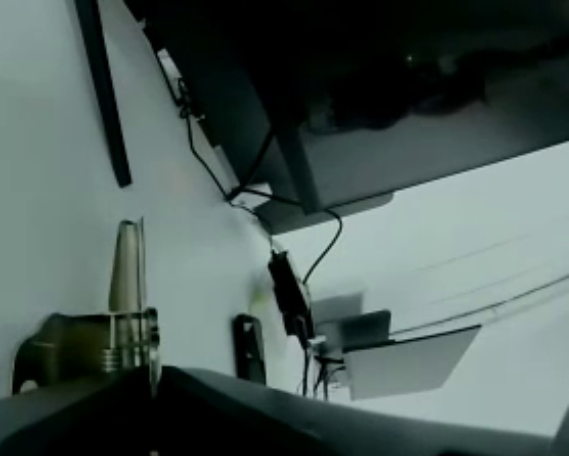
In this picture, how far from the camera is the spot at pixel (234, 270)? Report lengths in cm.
Approx. 38.0cm
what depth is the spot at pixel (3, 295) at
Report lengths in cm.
Approx. 8.1cm
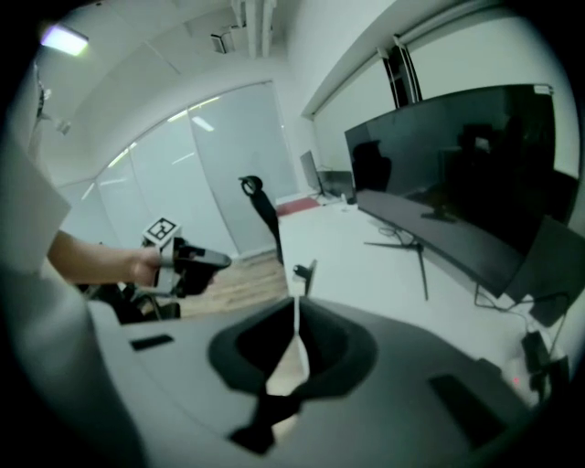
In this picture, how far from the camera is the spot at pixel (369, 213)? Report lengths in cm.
Approx. 55.0cm
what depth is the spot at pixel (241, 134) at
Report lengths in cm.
Approx. 153.2cm
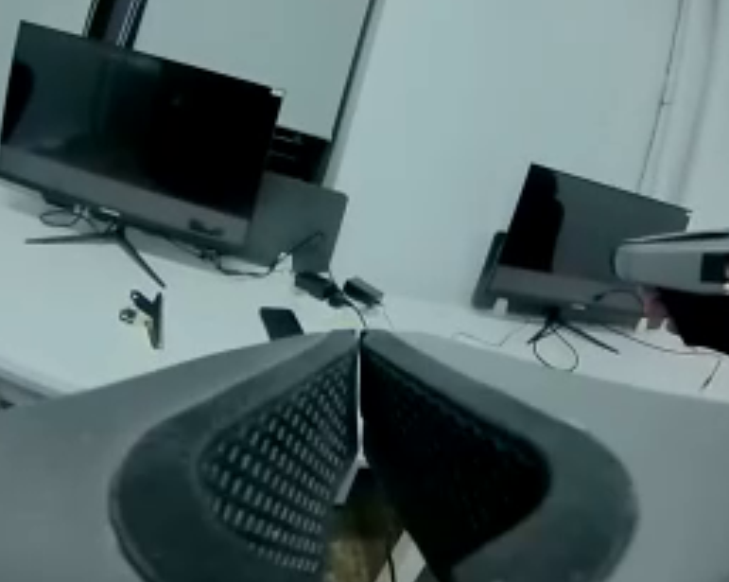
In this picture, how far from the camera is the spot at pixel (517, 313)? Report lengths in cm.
Approx. 130.9cm
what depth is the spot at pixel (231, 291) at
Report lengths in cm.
Approx. 97.5cm
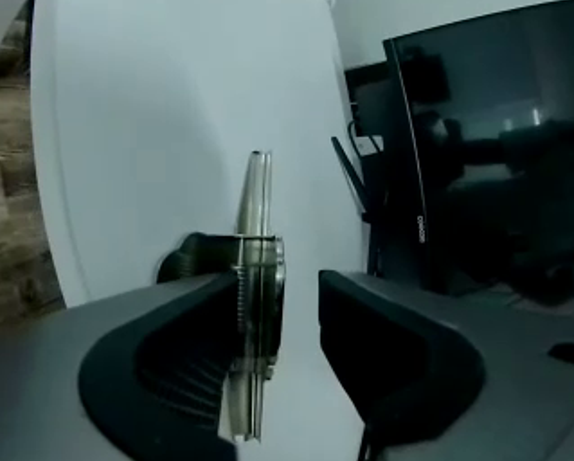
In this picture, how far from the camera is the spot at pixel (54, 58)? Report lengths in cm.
Approx. 6.1cm
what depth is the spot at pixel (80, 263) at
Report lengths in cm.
Approx. 8.0cm
